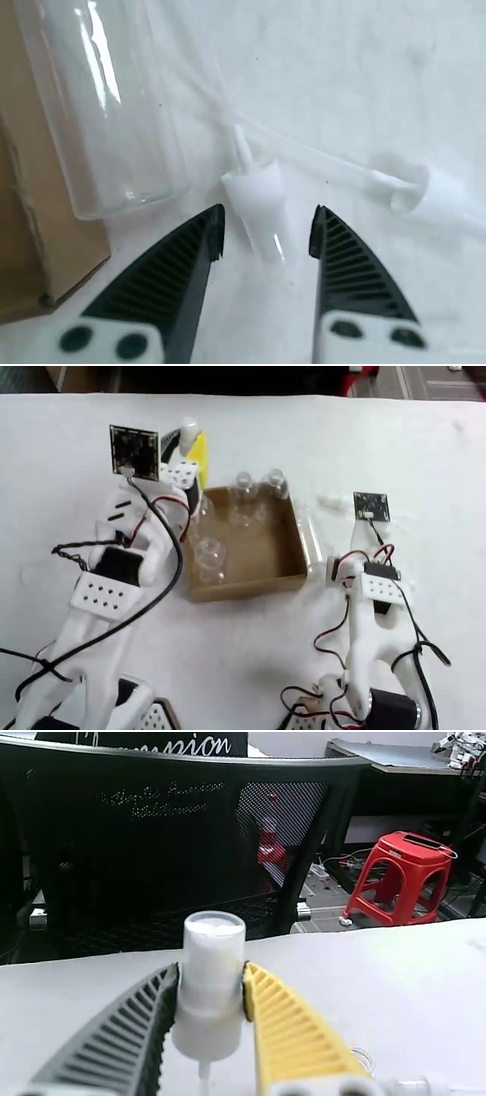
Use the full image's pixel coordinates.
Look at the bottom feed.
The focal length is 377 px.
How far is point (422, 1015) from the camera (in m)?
0.394
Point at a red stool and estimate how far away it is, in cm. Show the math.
Position in the image: (407, 875)
Endpoints: (360, 870), (442, 896)
Size in pixels = √((442 − 360)² + (896 − 870)²) = 86 px
Actual size ≈ 39.9 cm
Depth = focal length × actual size ÷ size in pixels = 377 × 39.9 ÷ 86 = 174.9 cm
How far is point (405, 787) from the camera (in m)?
2.149
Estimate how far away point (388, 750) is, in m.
2.016
